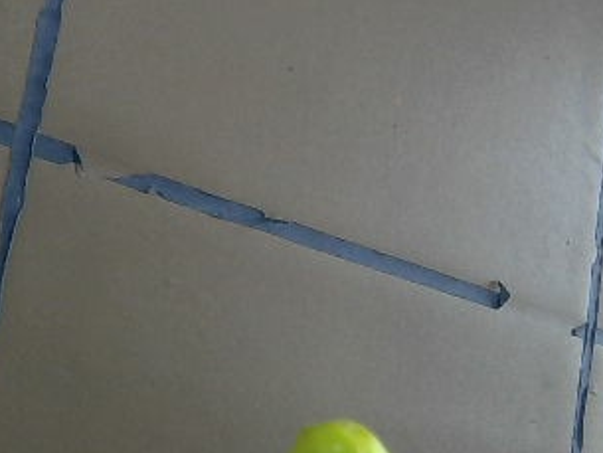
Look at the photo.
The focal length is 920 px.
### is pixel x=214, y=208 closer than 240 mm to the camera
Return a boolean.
false

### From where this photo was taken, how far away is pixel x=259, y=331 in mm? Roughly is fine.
440

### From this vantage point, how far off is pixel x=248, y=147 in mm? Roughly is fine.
446

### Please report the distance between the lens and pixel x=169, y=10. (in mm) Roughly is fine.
425

